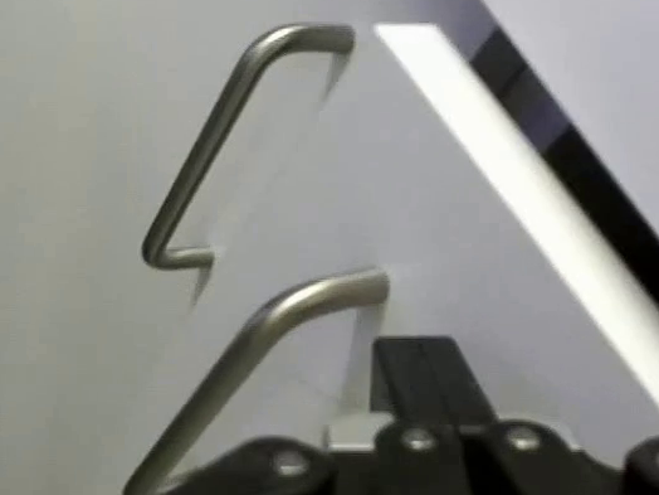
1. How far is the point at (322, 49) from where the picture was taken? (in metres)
0.258
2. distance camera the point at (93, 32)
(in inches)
15.7
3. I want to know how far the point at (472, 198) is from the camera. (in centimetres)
18.6
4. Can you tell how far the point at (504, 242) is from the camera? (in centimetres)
17.9
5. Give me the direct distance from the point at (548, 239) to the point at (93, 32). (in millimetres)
280
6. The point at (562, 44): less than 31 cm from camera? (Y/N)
Y
